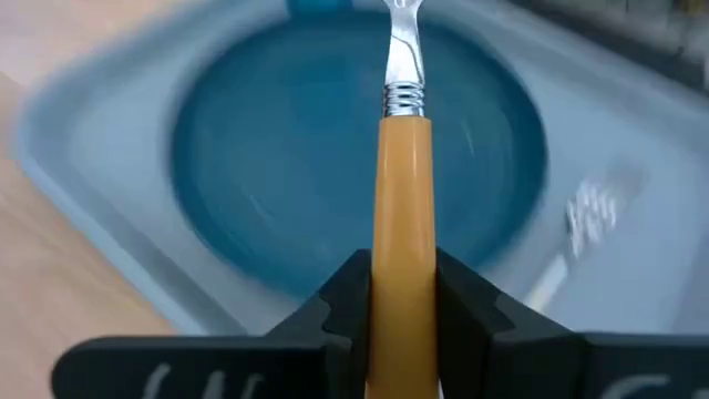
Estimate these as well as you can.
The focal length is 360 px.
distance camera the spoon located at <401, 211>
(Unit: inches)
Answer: 3.6 in.
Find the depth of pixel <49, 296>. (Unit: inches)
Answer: 8.3 in.
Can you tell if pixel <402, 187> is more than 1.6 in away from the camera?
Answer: Yep.
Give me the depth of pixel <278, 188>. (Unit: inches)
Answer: 9.9 in.
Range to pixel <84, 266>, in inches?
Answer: 8.7 in.
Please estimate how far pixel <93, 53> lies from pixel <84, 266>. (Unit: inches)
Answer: 8.1 in.
